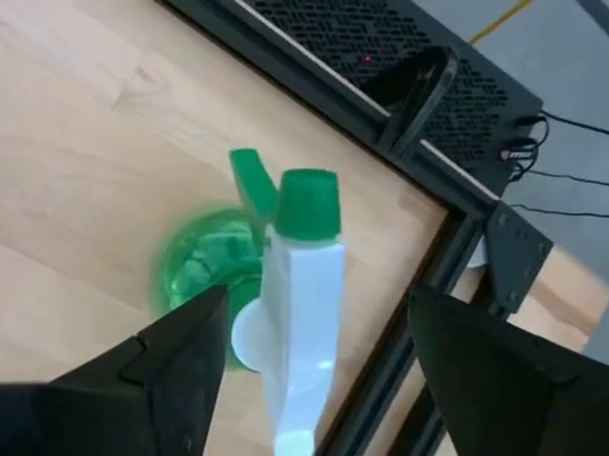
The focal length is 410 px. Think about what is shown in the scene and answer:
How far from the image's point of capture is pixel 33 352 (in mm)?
218

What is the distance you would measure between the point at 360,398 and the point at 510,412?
22.7cm

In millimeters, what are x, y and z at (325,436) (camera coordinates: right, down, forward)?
(14, 143, 281)

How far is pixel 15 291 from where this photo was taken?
0.697 ft

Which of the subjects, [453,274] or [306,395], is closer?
[306,395]

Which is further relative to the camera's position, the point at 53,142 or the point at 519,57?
the point at 519,57

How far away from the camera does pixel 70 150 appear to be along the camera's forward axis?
0.708ft

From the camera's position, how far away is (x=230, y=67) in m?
0.241

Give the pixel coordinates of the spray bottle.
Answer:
[251,285]

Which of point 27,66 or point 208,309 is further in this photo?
point 27,66

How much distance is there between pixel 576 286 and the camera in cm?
34.3

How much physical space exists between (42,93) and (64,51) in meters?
0.025

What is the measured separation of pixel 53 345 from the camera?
221 millimetres

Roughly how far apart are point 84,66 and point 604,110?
5.411ft

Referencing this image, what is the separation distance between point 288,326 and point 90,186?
6.43 inches

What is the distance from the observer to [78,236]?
8.69 inches

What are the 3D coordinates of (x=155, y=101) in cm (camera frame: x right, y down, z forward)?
(-8.5, -7.2, 22.9)

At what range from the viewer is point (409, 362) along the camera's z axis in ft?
0.935
